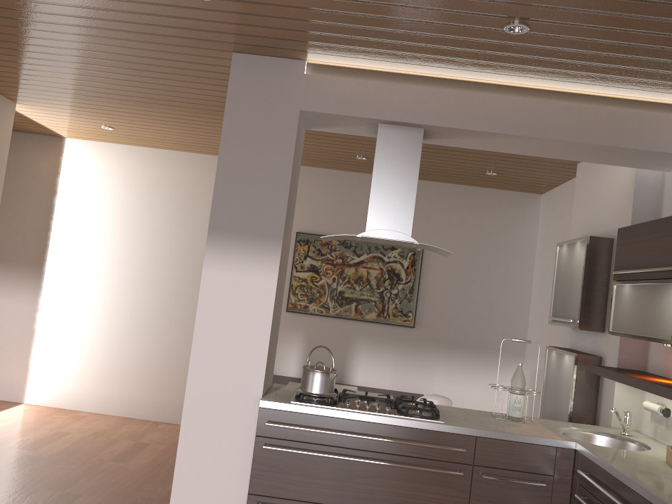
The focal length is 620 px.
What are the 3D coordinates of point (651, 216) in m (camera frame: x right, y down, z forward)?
(1.89, -0.21, 3.73)

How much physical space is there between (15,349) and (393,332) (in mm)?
3781

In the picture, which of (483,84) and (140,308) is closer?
(483,84)

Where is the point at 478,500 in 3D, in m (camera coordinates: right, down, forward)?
(0.70, 1.23, 3.09)

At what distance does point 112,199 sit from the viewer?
6307mm

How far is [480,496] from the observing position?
3.09m

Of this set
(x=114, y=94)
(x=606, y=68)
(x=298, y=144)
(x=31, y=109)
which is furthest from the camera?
(x=31, y=109)

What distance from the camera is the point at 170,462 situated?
4.91 meters

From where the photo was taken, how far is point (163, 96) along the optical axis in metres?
4.38

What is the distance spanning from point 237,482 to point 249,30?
7.44 ft

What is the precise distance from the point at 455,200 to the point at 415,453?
3.54 m

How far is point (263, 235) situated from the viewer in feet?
10.8

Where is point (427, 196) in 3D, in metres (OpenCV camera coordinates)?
(0.91, -0.55, 6.23)

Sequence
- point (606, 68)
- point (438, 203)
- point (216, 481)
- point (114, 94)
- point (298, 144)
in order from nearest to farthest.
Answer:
point (606, 68) < point (216, 481) < point (298, 144) < point (114, 94) < point (438, 203)

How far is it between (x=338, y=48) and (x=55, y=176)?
4.33 meters

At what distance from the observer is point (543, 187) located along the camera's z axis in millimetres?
5843

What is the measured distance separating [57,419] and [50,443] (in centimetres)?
82

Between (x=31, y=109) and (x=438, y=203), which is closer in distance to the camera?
(x=31, y=109)

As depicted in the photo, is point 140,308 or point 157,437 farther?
point 140,308

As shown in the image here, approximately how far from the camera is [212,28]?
3058 millimetres

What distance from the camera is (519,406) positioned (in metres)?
3.45

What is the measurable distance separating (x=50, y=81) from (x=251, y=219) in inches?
84.0

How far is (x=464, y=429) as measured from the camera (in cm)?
312
